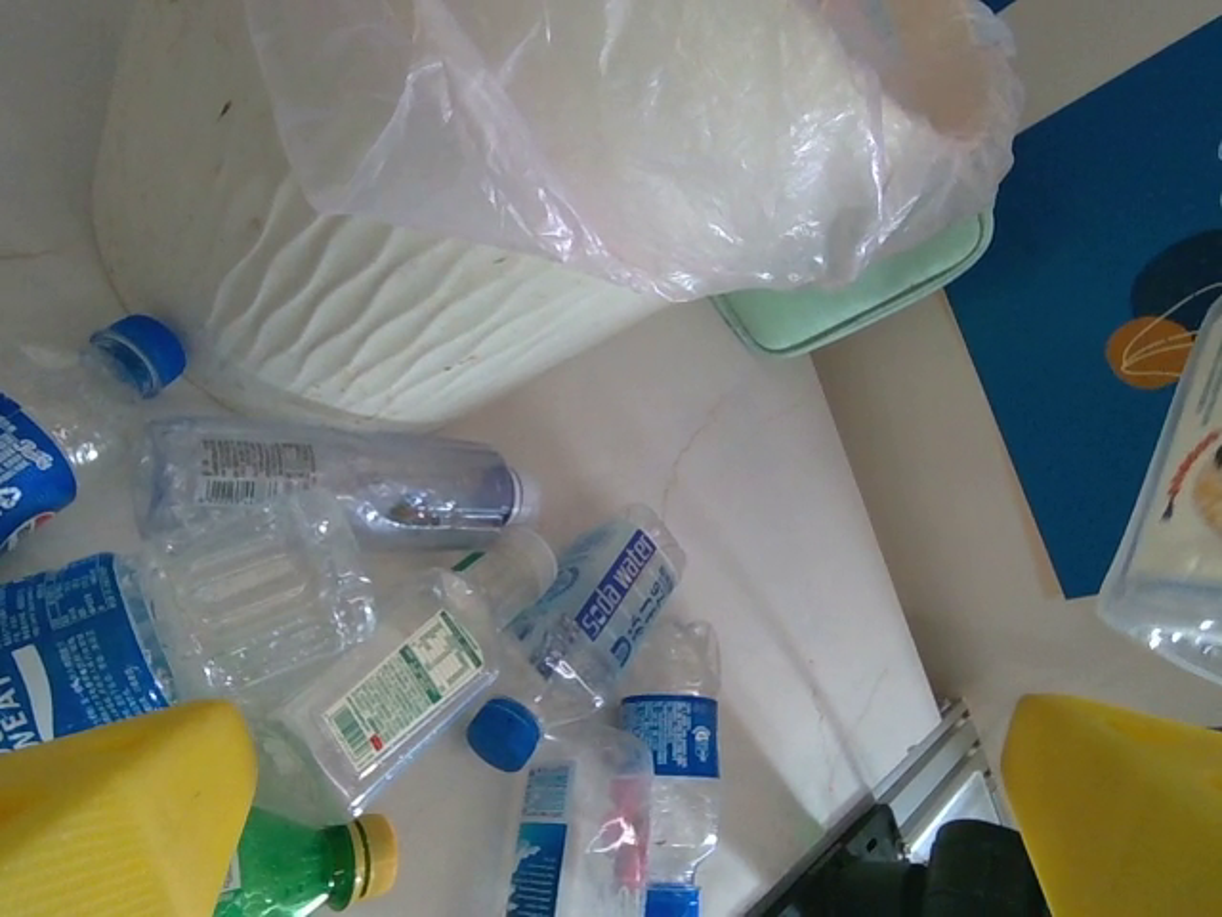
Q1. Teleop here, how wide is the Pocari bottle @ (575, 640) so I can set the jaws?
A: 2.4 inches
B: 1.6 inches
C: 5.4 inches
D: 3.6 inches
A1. A

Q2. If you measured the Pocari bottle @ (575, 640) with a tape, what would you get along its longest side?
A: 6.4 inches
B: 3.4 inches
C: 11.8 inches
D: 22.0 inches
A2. A

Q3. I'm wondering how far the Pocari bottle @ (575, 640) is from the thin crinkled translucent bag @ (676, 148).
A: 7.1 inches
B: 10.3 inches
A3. B

